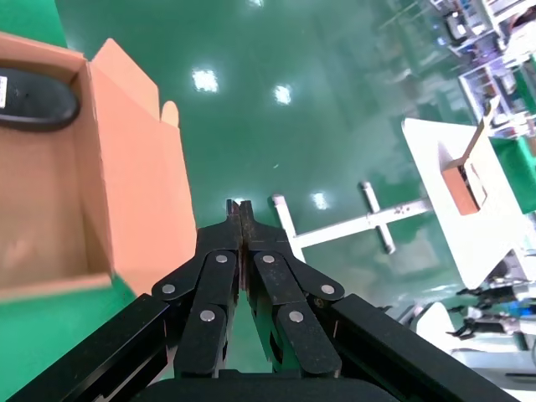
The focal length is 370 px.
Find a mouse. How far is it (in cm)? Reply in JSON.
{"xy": [19, 86], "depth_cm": 36.0}
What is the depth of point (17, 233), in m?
0.35
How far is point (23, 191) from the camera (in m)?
0.36
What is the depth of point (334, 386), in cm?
6.5
